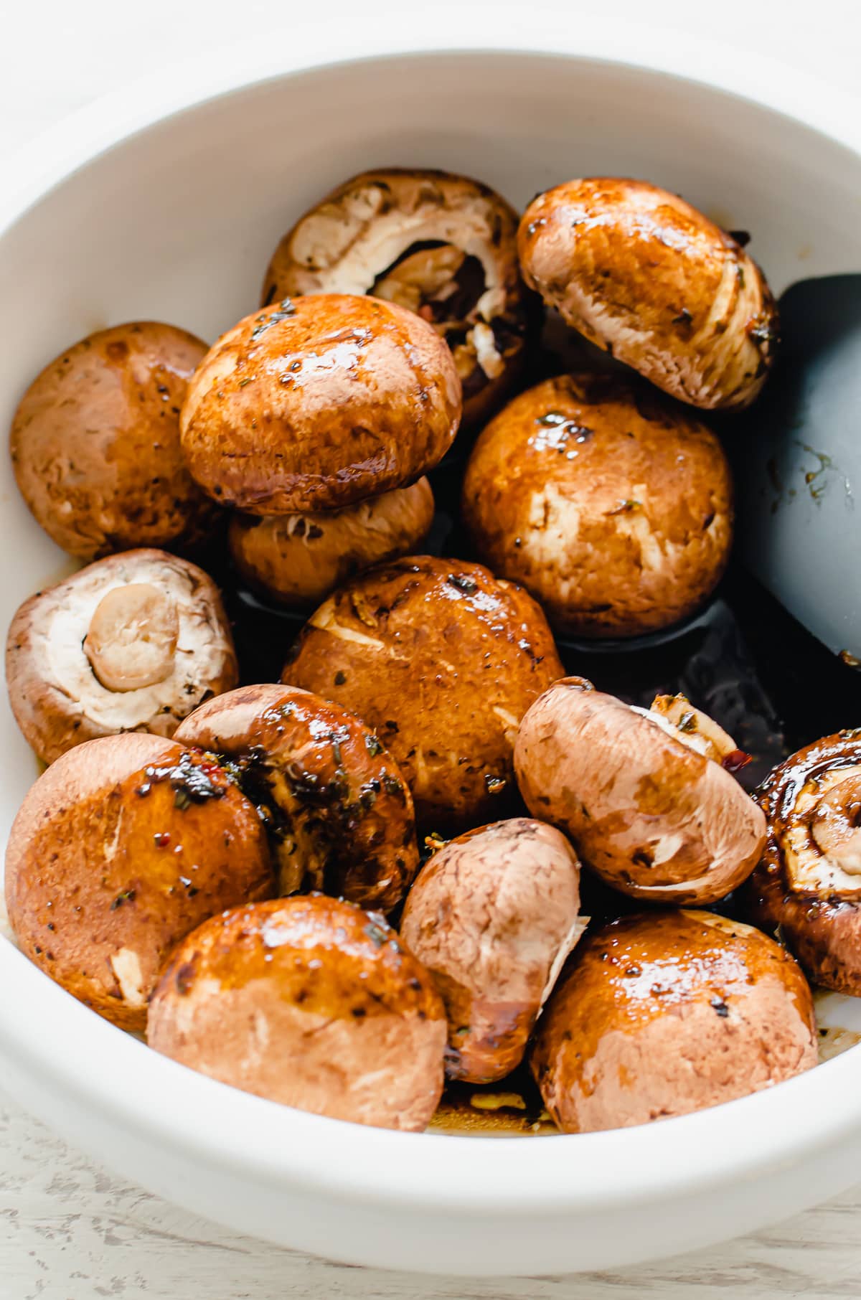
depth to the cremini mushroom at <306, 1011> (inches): 9.0
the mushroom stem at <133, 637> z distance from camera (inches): 11.7
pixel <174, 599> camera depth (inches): 12.0
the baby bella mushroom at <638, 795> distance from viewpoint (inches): 9.8
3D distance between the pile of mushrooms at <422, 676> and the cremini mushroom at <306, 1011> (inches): 3.1
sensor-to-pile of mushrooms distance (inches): 11.5
